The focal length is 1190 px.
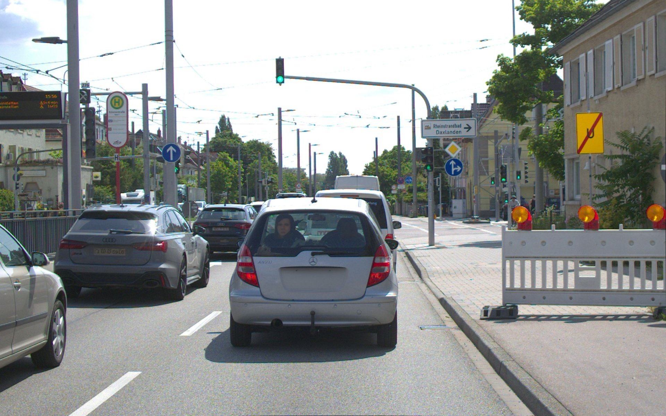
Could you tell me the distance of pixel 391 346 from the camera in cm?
1204

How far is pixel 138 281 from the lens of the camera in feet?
56.5

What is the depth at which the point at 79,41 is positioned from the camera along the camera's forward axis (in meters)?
25.8

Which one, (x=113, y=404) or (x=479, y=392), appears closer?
(x=113, y=404)

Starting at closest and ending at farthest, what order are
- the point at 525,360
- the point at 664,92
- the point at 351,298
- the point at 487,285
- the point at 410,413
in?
the point at 410,413, the point at 525,360, the point at 351,298, the point at 487,285, the point at 664,92

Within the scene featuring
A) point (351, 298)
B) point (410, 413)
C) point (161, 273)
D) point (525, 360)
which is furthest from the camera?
point (161, 273)

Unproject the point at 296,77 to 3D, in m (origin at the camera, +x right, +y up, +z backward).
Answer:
(-1.13, 4.09, -38.80)

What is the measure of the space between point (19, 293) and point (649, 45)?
870 inches

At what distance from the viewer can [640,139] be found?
90.6 feet

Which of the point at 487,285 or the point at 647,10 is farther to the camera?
the point at 647,10

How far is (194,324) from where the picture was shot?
1497 centimetres

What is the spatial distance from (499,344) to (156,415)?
4710 millimetres

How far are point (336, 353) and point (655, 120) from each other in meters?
18.2

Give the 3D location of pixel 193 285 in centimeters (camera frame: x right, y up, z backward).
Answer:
(-214, -126, -1852)

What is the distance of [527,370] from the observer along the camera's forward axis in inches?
403

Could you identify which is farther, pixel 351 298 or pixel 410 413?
pixel 351 298

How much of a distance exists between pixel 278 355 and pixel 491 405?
11.1 feet

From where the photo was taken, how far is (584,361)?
1059 cm

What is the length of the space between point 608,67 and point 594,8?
7.60 meters

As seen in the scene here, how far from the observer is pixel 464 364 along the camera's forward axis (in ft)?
37.7

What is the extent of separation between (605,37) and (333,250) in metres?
22.1

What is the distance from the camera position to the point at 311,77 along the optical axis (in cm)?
3879

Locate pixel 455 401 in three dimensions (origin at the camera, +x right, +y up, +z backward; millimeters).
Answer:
(970, -1534, -9248)
